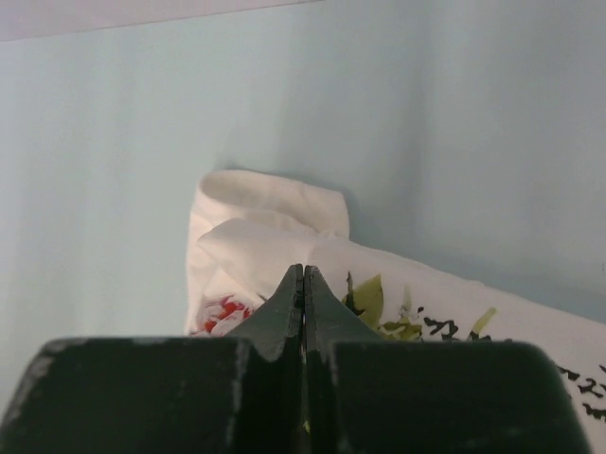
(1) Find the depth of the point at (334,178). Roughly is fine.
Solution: 8 in
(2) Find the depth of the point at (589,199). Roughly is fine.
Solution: 6 in
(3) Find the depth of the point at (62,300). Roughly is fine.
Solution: 11 in
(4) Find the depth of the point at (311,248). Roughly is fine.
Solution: 6 in
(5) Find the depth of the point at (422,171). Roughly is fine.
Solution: 7 in
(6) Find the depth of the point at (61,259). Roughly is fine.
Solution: 11 in
